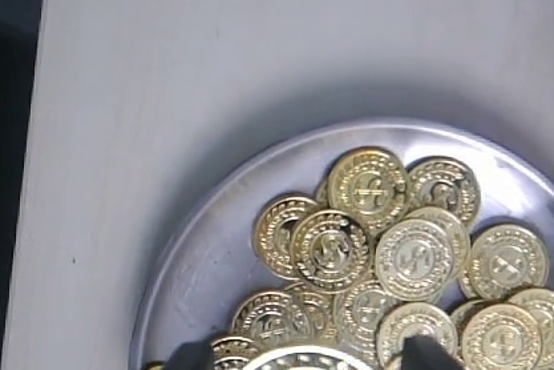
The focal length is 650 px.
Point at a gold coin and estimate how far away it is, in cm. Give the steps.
Pixel: (502, 341)
Endpoints: (461, 344), (541, 344)
Size in the image = 541 - 461 = 80 px
Real size ≈ 3.3 cm
Depth = focal length · real size / size in the image = 650 · 3.3 / 80 = 26.8 cm
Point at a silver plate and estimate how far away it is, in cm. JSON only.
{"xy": [207, 272], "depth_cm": 26.0}
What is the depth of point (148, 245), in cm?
26.1
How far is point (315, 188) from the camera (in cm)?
26.6
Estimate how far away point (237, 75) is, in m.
0.267
